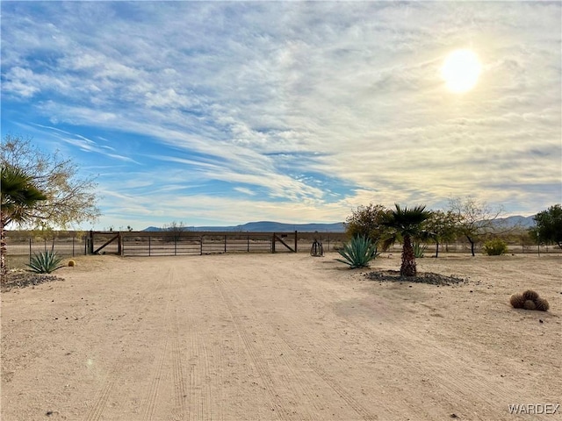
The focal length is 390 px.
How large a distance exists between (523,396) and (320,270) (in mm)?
12688

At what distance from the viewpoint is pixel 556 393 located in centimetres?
452

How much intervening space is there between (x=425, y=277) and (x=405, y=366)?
29.0 feet

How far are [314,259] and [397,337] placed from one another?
56.0 feet

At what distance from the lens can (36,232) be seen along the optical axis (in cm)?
2058

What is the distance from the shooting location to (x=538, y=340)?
6.54 m

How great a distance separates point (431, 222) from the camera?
17.4 metres

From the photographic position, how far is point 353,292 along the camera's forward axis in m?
11.2

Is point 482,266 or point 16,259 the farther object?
point 16,259

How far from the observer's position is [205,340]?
21.2 ft

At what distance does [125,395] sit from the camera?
443cm

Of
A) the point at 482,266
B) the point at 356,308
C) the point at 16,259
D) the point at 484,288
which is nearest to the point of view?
the point at 356,308

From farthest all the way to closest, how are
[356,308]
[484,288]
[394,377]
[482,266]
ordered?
[482,266], [484,288], [356,308], [394,377]

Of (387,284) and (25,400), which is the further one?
(387,284)

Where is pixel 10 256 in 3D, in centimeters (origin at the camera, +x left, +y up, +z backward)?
(1879, -321, -2692)

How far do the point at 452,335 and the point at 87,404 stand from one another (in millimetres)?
5806

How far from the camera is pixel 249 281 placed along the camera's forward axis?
13.4 m

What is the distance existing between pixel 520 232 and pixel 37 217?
44742 mm

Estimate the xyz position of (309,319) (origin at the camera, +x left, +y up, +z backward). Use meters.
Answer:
(-0.59, -2.28, -8.05)

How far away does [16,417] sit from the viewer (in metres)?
3.96

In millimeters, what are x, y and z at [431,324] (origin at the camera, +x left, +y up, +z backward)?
(-2985, -2254, -7668)

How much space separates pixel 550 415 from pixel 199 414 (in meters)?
3.63

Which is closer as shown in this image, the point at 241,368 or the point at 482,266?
the point at 241,368
